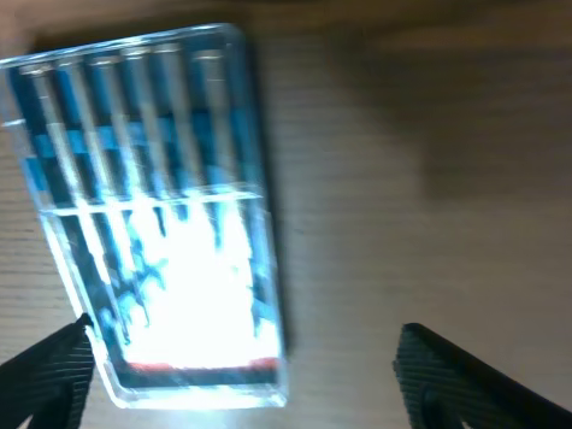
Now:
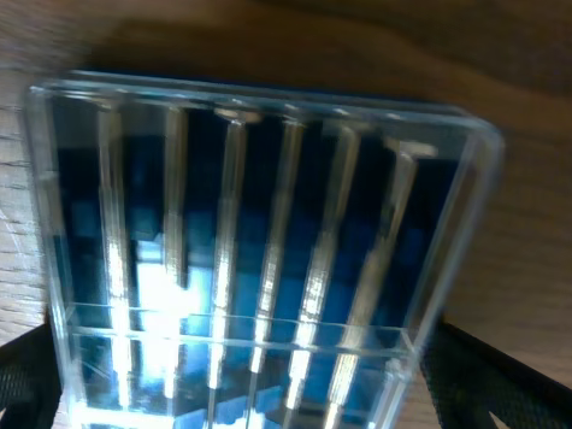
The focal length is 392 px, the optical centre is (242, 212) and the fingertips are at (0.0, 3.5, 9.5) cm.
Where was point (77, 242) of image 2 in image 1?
[46, 161]
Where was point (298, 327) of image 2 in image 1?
[186, 189]
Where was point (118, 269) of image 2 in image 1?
[71, 171]
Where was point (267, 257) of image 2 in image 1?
[151, 148]
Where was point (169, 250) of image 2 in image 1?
[94, 155]
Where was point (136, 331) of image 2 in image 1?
[92, 206]
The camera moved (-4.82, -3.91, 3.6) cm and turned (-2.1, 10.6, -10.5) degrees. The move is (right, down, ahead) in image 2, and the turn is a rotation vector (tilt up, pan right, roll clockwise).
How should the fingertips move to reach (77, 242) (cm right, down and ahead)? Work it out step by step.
Same point in image 1: (46, 161)
Lens distortion: small
Corrected for the turn = (46, 161) rotated by (2.1, -10.6, 10.5) degrees = (-40, 93)
Disparity in y = 93 - 242 = -149 px
Pixels from centre = 93 - 212 = -119 px
Depth = (focal length * move down - pixels from centre * move ahead) / disparity = (392 * (-3.91) - (-119) * 3.6) / (-149) = (-1532.72 - (-428.4)) / (-149) = -1104.32 / (-149) = 7.4 cm
Right of the camera = (x - centre x) * depth / focal length = (77 - 242) * 7.4 / 392 = -3.1 cm
Down from the camera = (y - centre y) * depth / focal length = (242 - 212) * 7.4 / 392 = 0.6 cm
From the fingertips = (right, down, depth) - fingertips = (-3.1, 0.6, 7.4) - (0.0, 3.5, 9.5) = (-3.1, -2.9, -2.1) cm
Would the fingertips close on that exact spot? no
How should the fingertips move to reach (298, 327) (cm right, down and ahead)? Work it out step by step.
Same point in image 1: (186, 189)
Lens distortion: small
Corrected for the turn = (186, 189) rotated by (2.1, -10.6, 10.5) degrees = (116, 156)
Disparity in x = 116 - 298 = -182 px
Pixels from centre = 116 - 242 = -126 px
Depth = (focal length * move right - pixels from centre * move ahead) / disparity = (392 * (-4.82) - (-126) * 3.6) / (-182) = (-1889.44 - (-453.6)) / (-182) = -1435.84 / (-182) = 7.9 cm
Right of the camera = (x - centre x) * depth / focal length = (298 - 242) * 7.9 / 392 = 1.1 cm
Down from the camera = (y - centre y) * depth / focal length = (327 - 212) * 7.9 / 392 = 2.3 cm
From the fingertips = (right, down, depth) - fingertips = (1.1, 2.3, 7.9) - (0.0, 3.5, 9.5) = (1.1, -1.2, -1.6) cm
Would the fingertips close on that exact spot? maybe
